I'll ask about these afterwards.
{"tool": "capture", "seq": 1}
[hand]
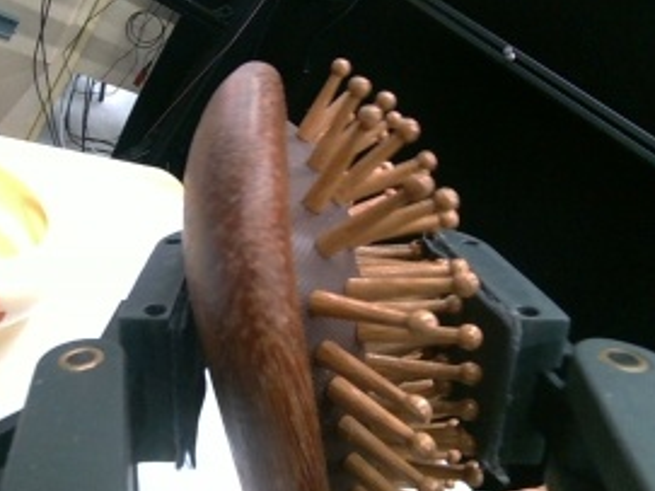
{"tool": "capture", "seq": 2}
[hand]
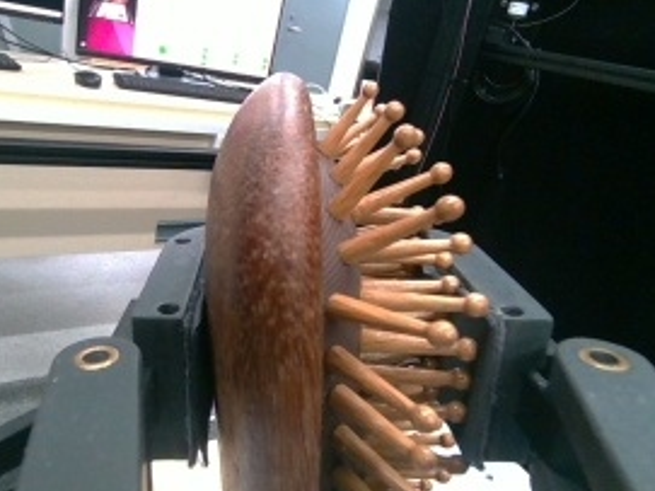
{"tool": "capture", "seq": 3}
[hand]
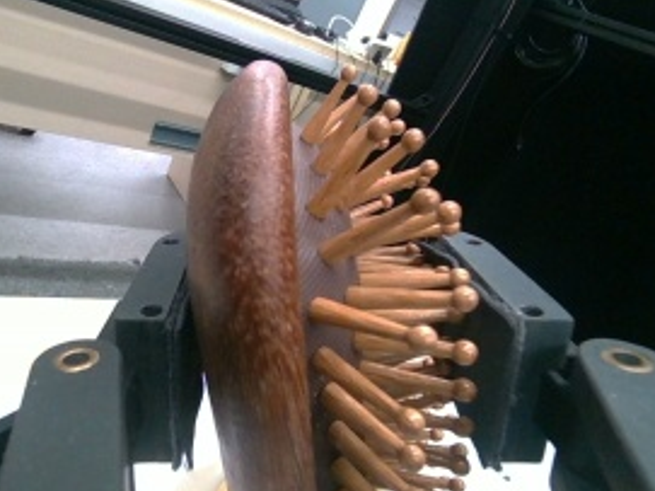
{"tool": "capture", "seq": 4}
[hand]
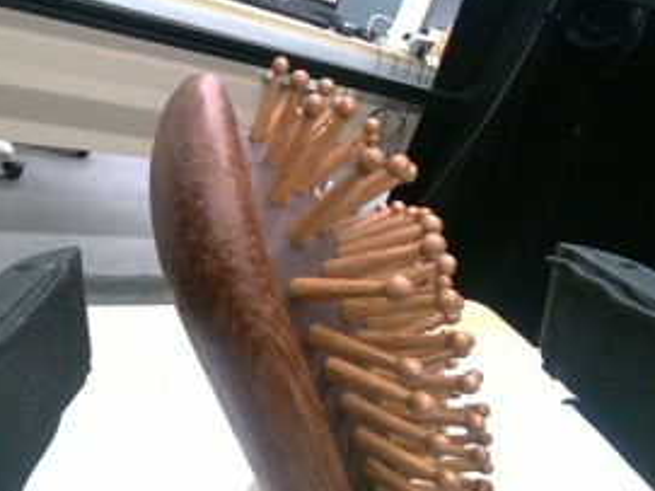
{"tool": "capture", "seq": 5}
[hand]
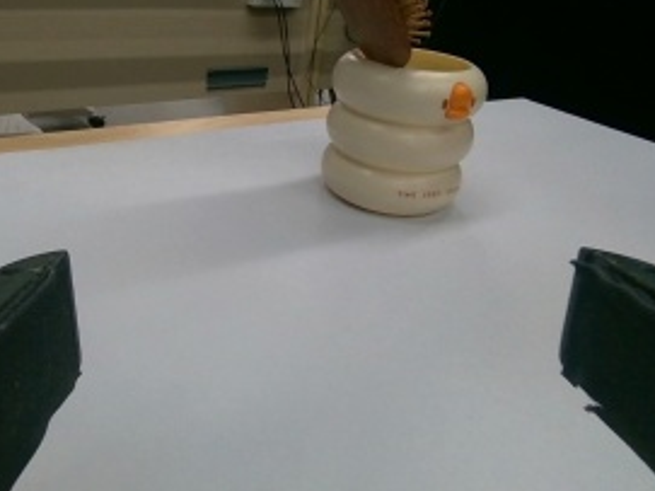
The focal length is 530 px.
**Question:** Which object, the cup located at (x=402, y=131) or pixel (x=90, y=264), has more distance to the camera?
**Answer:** the cup located at (x=402, y=131)

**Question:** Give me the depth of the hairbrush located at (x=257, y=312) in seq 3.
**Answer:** 2.7 inches

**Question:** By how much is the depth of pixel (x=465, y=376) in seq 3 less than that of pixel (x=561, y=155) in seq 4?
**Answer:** 50.4 inches

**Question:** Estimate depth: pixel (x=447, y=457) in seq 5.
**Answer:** 8.0 inches

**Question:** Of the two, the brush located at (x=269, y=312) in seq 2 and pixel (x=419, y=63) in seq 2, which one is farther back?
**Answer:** pixel (x=419, y=63) in seq 2

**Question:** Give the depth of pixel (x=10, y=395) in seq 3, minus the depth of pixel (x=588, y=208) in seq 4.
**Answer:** -41.8 inches

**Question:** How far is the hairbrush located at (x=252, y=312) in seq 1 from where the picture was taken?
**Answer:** 2.6 inches

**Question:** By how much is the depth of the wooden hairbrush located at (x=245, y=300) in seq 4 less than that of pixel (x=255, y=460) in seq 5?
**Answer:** 5.0 inches

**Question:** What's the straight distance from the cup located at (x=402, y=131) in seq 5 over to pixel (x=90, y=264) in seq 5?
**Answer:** 8.2 inches

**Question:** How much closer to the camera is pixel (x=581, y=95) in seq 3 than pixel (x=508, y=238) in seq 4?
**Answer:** 9.2 inches

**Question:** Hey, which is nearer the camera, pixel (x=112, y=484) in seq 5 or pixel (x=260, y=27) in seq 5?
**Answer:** pixel (x=112, y=484) in seq 5

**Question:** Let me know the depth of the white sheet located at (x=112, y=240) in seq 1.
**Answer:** 16.2 inches

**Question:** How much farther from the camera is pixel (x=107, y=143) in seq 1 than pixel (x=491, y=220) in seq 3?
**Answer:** 19.4 inches

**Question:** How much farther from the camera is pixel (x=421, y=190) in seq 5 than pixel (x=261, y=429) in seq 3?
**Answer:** 11.6 inches

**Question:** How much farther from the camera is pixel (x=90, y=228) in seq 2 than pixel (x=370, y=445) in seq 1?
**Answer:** 48.5 inches

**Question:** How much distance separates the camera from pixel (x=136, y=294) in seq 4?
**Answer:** 52.8 inches

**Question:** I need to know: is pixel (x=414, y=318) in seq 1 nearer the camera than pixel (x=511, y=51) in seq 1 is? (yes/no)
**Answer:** yes

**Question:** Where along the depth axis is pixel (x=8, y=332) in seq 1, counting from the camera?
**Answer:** 7.6 inches

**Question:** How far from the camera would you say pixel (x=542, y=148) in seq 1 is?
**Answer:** 43.3 inches

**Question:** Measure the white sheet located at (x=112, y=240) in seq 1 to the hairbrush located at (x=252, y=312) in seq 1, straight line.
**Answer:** 15.0 inches

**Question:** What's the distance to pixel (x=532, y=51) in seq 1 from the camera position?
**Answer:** 43.5 inches

